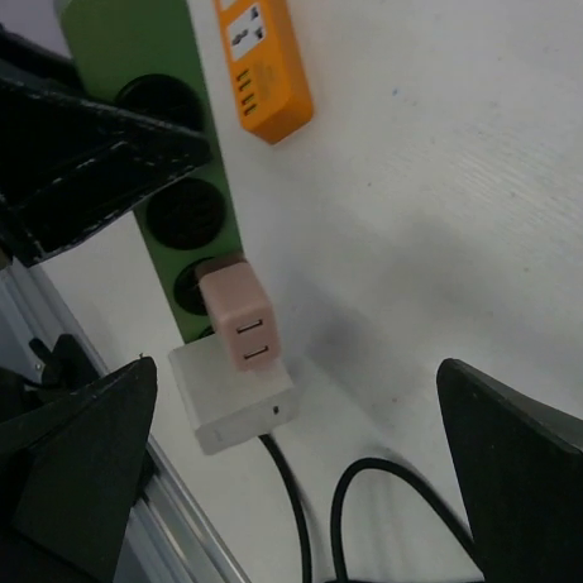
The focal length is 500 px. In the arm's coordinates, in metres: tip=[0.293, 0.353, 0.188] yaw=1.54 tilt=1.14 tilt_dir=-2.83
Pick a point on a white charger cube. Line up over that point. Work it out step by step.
White charger cube: pixel (233, 405)
Spot straight below the gripper: (475, 379)
Error right in the picture ≈ -0.082 m
Error up in the picture ≈ -0.014 m
Picture right, in the arm's axes = (cos(yaw), sin(yaw)) = (cos(1.54), sin(1.54)) = (0.031, 1.000)
Picture up, in the arm's axes = (-sin(yaw), cos(yaw)) = (-1.000, 0.031)
Move = error right * picture right + error up * picture up = -0.082 * (0.031, 1.000) + (-0.014) * (-1.000, 0.031) = (0.011, -0.082) m
New position = tip + move = (0.293, 0.353) + (0.011, -0.082) = (0.304, 0.271) m
Distance to move = sqrt(0.011^2 + (-0.082)^2) = 0.083 m
Already lined up (within 0.02 m)? 0.083 >= 0.02, so no
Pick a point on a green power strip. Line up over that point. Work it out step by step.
Green power strip: pixel (123, 41)
Spot straight below the gripper: (475, 379)
Error right in the picture ≈ -0.055 m
Error up in the picture ≈ 0.116 m
Picture right, in the arm's axes = (cos(yaw), sin(yaw)) = (cos(1.54), sin(1.54)) = (0.031, 1.000)
Picture up, in the arm's axes = (-sin(yaw), cos(yaw)) = (-1.000, 0.031)
Move = error right * picture right + error up * picture up = -0.055 * (0.031, 1.000) + 0.116 * (-1.000, 0.031) = (-0.118, -0.051) m
New position = tip + move = (0.293, 0.353) + (-0.118, -0.051) = (0.175, 0.302) m
Distance to move = sqrt((-0.118)^2 + (-0.051)^2) = 0.129 m
Already lined up (within 0.02 m)? 0.129 >= 0.02, so no
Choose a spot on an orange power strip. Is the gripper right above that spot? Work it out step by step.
Orange power strip: pixel (270, 82)
Spot straight below the gripper: (475, 379)
Error right in the picture ≈ -0.123 m
Error up in the picture ≈ 0.213 m
Picture right, in the arm's axes = (cos(yaw), sin(yaw)) = (cos(1.54), sin(1.54)) = (0.031, 1.000)
Picture up, in the arm's axes = (-sin(yaw), cos(yaw)) = (-1.000, 0.031)
Move = error right * picture right + error up * picture up = -0.123 * (0.031, 1.000) + 0.213 * (-1.000, 0.031) = (-0.217, -0.116) m
New position = tip + move = (0.293, 0.353) + (-0.217, -0.116) = (0.076, 0.237) m
Distance to move = sqrt((-0.217)^2 + (-0.116)^2) = 0.246 m
Lined up (within 0.02 m)? 0.246 >= 0.02, so no
